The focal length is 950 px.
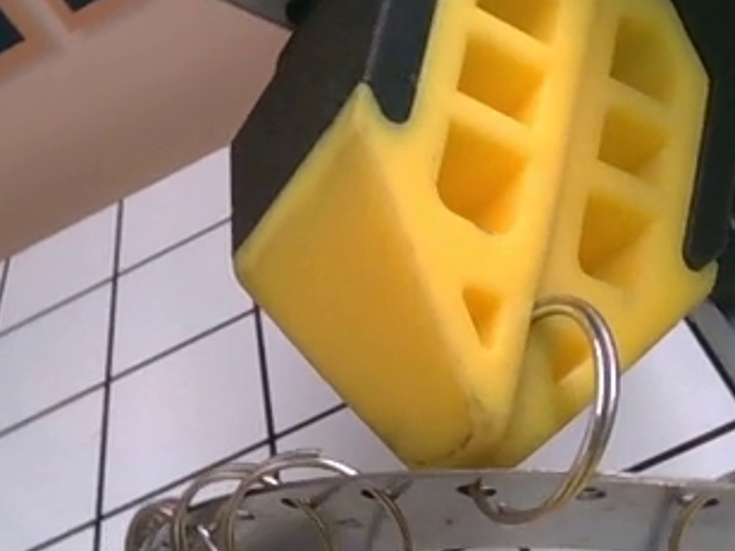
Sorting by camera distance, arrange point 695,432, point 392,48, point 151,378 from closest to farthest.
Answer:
1. point 392,48
2. point 695,432
3. point 151,378

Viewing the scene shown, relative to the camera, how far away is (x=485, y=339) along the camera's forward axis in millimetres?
99

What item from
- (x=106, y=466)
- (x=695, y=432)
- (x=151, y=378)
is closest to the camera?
(x=695, y=432)

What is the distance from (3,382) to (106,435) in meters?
0.121

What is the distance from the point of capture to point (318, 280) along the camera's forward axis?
10.6cm

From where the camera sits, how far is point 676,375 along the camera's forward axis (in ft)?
1.253

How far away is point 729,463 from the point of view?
0.345 metres

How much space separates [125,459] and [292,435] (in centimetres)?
10.3

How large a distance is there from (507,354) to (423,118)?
26 mm

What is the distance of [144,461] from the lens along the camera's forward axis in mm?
493

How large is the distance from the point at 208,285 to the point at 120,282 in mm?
81

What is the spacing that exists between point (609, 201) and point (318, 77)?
37 millimetres

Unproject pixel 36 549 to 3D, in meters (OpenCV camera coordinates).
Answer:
(-0.167, 0.139, 0.483)

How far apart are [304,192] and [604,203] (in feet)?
0.115

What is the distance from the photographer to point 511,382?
9.7 centimetres

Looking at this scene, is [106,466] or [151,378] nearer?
[106,466]

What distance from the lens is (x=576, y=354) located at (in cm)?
10.4

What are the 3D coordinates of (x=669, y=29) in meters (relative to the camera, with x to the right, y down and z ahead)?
(0.038, -0.031, 0.118)

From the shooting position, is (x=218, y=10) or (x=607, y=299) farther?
(x=218, y=10)

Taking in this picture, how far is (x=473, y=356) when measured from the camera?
0.096 m

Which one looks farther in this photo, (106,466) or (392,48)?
(106,466)

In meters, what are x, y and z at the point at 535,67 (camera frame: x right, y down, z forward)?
(0.019, -0.024, 0.107)

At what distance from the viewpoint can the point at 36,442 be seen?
0.545m
